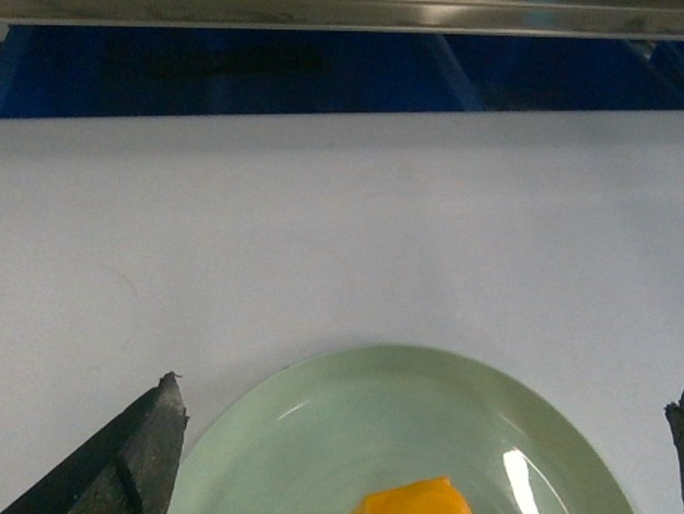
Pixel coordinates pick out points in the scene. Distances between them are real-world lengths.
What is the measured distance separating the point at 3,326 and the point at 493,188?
25.7 cm

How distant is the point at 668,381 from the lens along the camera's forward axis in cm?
28.1

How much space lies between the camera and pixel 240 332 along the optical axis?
0.27m

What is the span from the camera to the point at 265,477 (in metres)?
0.23

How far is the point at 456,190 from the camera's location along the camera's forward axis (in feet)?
1.11

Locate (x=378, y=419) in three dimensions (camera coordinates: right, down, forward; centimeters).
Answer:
(1.5, 6.7, 24.4)

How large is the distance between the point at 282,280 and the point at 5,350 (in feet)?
0.39

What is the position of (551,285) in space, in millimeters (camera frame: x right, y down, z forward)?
(109, 15, 307)

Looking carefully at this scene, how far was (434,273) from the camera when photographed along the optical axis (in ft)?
0.99

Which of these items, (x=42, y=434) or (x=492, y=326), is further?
(x=492, y=326)

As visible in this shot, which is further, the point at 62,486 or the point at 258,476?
the point at 258,476

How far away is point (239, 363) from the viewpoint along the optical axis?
259 mm

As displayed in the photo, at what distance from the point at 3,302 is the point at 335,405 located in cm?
15.2

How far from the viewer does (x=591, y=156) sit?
1.222 feet

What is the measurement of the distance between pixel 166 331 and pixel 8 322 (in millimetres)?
66

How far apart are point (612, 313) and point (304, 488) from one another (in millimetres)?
182

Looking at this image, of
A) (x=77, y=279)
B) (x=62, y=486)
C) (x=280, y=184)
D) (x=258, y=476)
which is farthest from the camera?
(x=280, y=184)

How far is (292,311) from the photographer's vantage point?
0.912 feet

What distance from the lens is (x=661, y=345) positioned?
0.962 ft

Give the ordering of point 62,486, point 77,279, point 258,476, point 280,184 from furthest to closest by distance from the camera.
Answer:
point 280,184 → point 77,279 → point 258,476 → point 62,486

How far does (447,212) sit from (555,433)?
5.37 inches

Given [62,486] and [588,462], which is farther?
[588,462]

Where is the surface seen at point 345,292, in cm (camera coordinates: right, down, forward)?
(0.2, 1.7, 28.8)
